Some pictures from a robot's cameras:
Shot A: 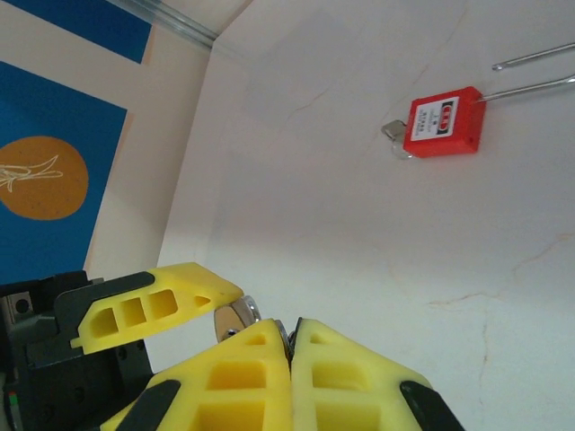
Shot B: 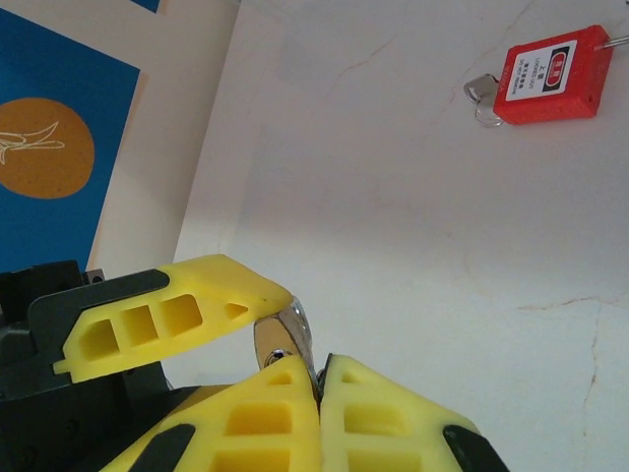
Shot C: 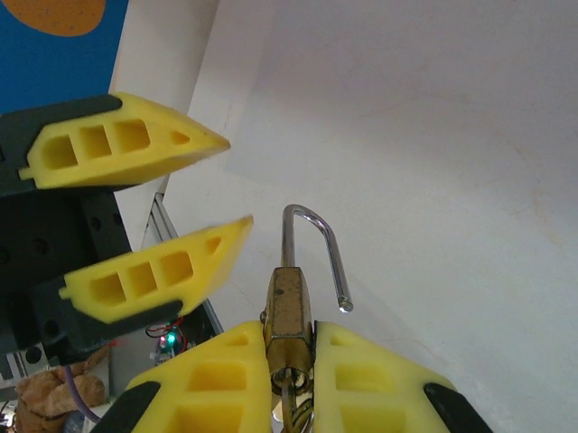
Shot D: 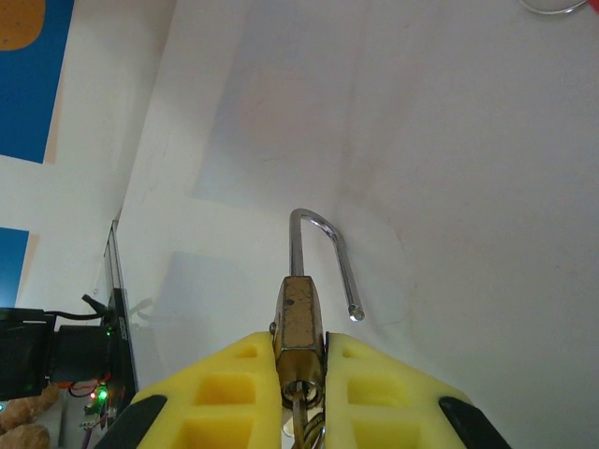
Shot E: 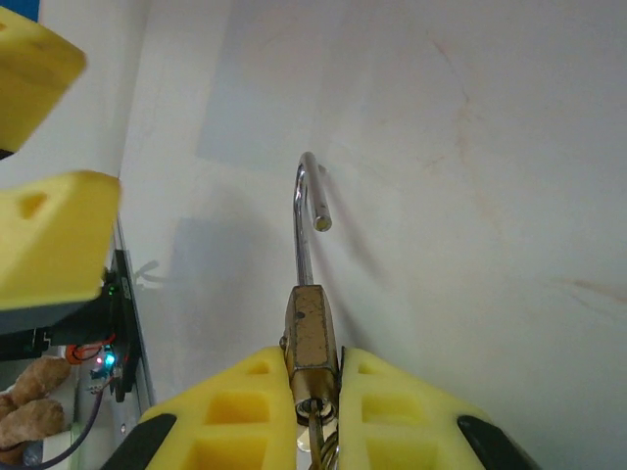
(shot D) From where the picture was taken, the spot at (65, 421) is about 67.5cm away.
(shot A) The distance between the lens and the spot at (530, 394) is 17.2cm.
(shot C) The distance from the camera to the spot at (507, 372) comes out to 15.1cm.
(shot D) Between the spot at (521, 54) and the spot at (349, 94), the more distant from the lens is the spot at (349, 94).
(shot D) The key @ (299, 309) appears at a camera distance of 8.5cm.
